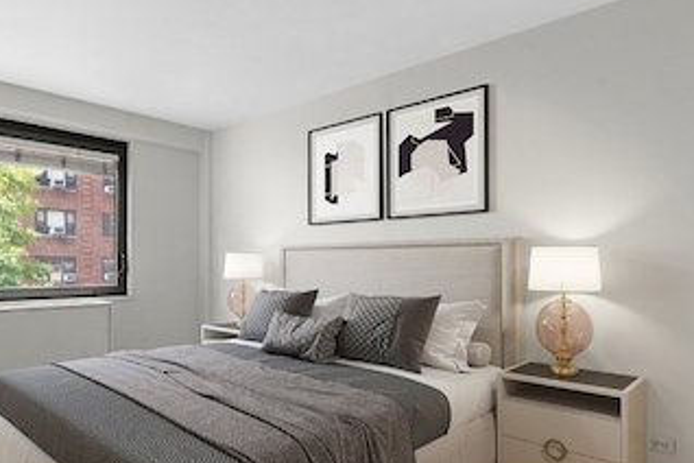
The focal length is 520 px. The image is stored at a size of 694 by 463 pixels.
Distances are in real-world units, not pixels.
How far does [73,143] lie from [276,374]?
312 cm

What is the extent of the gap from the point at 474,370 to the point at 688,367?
3.27 ft

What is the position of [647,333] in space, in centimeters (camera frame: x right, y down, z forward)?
(150, 53, 280)

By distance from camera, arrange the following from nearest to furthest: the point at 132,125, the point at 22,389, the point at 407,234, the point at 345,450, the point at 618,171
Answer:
the point at 345,450 → the point at 22,389 → the point at 618,171 → the point at 407,234 → the point at 132,125

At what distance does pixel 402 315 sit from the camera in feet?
9.81

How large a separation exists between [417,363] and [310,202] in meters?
1.92

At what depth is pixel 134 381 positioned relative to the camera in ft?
7.76

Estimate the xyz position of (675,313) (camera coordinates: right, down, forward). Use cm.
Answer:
(159, 42, 273)

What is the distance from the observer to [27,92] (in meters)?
3.95

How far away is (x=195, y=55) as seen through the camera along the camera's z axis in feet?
11.4

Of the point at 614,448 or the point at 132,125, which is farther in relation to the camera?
the point at 132,125

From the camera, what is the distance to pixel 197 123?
5.13 metres

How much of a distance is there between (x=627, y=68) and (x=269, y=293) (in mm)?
2556

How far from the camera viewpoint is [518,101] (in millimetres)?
3301

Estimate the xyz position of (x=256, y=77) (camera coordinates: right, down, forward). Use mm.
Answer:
(-712, -1143, 3935)

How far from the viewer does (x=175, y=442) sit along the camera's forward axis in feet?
5.61

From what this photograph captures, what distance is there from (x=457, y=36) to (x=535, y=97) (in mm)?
606

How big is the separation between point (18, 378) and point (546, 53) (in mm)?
3388

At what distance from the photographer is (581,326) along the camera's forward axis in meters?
2.88

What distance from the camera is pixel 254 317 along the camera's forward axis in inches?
146

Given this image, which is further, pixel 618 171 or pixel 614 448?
pixel 618 171

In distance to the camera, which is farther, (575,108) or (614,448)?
(575,108)

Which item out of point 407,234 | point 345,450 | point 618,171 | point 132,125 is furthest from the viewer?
point 132,125
